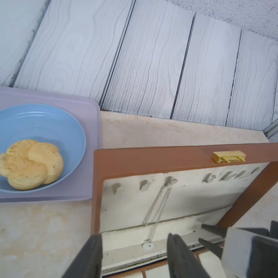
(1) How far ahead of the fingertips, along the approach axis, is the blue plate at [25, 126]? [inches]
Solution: 9.9
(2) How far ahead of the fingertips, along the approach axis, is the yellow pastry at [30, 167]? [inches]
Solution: 6.2
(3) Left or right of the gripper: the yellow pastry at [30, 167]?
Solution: left
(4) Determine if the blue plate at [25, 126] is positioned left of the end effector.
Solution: yes
